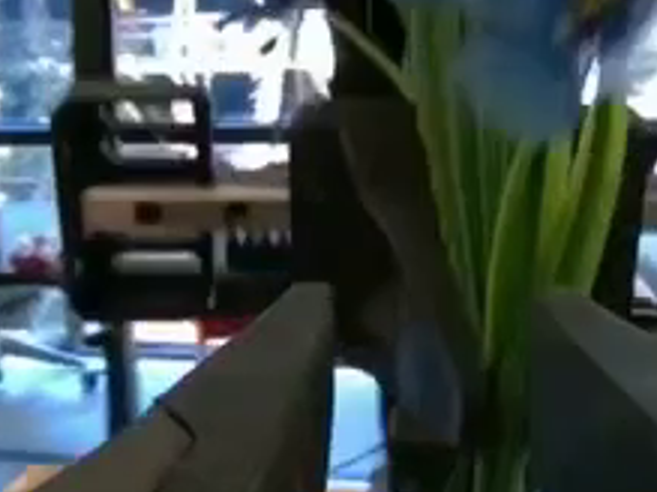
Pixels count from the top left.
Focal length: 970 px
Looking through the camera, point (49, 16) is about 352 cm away.
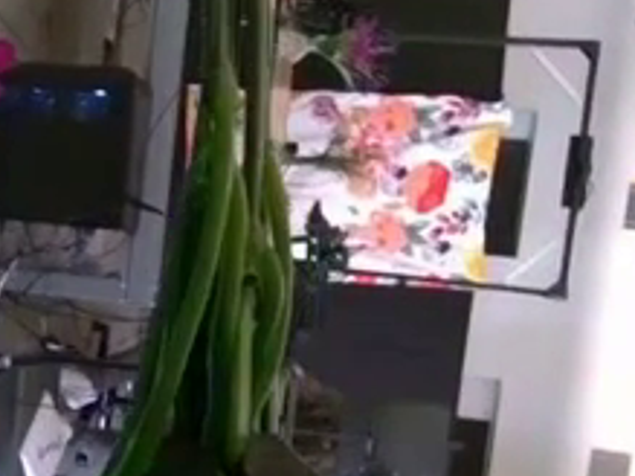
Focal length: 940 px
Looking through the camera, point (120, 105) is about 290 cm away.
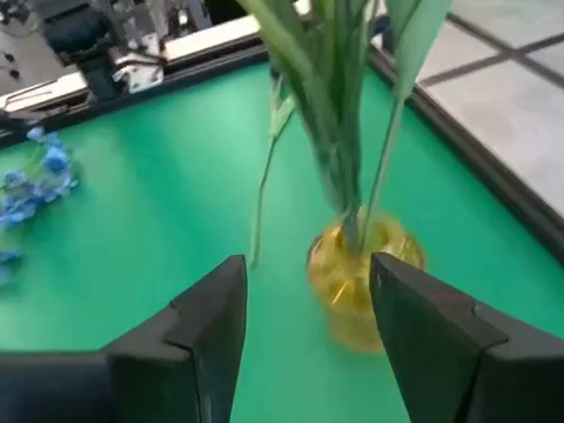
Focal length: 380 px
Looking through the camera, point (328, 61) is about 16 cm away.
